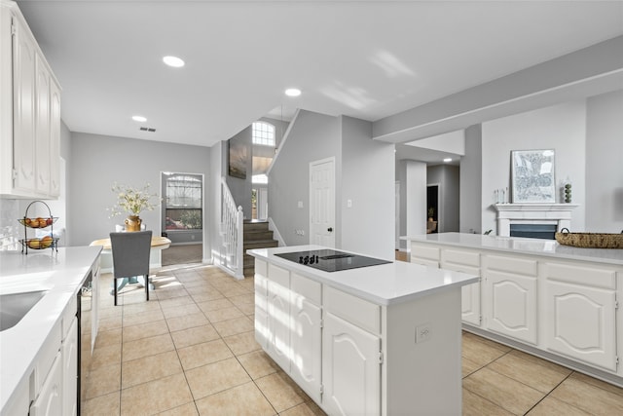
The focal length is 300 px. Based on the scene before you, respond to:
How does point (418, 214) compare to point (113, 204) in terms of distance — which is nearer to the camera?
point (113, 204)

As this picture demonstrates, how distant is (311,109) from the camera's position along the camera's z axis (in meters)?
4.11

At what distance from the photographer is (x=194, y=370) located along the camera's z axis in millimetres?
2328

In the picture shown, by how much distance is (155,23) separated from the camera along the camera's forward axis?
2.17 meters

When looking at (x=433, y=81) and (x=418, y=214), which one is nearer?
(x=433, y=81)

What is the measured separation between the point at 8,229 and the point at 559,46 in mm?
4997

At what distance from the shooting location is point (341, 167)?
4.36m

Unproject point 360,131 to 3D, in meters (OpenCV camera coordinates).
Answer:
(0.76, -1.18, 4.55)

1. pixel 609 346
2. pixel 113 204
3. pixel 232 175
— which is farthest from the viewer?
pixel 232 175

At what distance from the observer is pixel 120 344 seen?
2779 millimetres

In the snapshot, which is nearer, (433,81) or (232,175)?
(433,81)

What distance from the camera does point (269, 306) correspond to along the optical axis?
7.61 feet

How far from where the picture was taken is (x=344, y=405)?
1.54m

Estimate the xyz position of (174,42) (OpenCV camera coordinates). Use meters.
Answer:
(-1.11, -1.35, 2.41)

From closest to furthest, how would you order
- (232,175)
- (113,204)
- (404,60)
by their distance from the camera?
(404,60), (113,204), (232,175)

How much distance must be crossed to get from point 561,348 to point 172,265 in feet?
20.6

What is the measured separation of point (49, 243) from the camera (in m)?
2.57

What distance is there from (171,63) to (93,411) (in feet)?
9.15

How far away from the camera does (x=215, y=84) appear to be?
129 inches

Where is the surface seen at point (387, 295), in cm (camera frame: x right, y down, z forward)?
(34, 39, 130)

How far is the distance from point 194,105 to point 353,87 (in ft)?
7.04

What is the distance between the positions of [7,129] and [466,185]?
7.62 metres

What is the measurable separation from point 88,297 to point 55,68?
235cm
